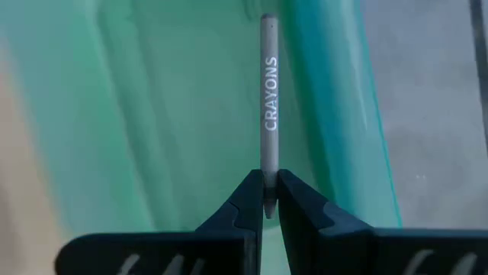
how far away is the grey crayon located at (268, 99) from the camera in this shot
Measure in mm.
The camera is 103 millimetres from the grey crayon located at (268, 99).
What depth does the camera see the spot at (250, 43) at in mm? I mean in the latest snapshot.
The camera is 159 millimetres from the spot at (250, 43).
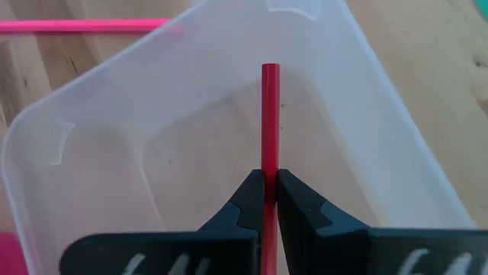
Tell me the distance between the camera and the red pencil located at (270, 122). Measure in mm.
Around 98 millimetres.
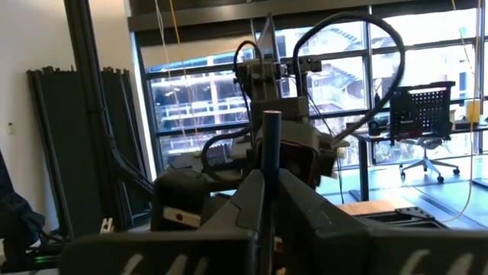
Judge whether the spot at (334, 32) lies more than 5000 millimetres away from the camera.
Nope.
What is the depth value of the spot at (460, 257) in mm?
35 millimetres, roughly.
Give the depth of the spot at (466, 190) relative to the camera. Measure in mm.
2702 millimetres or so.
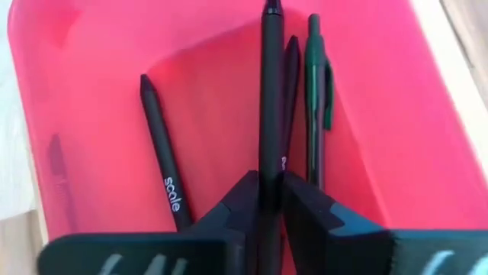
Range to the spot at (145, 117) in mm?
Maybe 142 millimetres.
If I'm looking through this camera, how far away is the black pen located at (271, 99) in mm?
103 millimetres from the camera.
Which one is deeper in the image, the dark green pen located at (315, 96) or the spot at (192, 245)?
The dark green pen located at (315, 96) is further.
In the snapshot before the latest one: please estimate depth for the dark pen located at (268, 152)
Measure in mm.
Its depth is about 102 millimetres.
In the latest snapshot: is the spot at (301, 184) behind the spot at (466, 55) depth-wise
Nope.
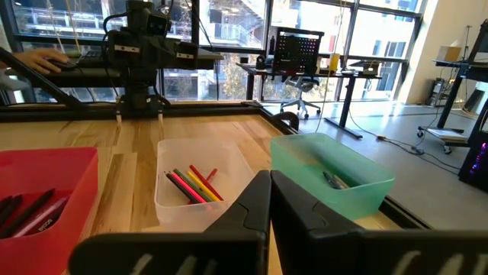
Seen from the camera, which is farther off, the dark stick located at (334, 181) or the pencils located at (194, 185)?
Looks like the dark stick.
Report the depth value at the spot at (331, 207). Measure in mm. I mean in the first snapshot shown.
71 millimetres.
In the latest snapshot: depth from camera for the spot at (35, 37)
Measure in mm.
Looks like 2802 millimetres.
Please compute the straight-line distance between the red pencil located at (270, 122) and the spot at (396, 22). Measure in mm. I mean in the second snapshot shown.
About 91 millimetres.
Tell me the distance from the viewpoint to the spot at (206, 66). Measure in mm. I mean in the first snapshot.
Maybe 156 millimetres.
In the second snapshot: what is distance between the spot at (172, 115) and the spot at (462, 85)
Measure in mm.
About 153 millimetres, straight-line.
